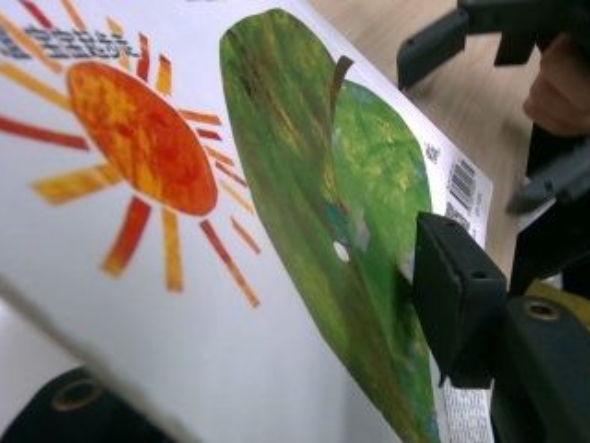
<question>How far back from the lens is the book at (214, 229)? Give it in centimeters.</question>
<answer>7.8 cm</answer>
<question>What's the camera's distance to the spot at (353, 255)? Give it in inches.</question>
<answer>3.8 in</answer>
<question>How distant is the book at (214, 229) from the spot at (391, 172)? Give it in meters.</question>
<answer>0.078 m</answer>
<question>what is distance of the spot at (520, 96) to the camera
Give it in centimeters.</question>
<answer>30.1 cm</answer>
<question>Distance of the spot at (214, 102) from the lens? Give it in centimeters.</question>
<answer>8.8 cm</answer>
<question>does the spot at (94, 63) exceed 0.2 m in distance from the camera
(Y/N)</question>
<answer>N</answer>
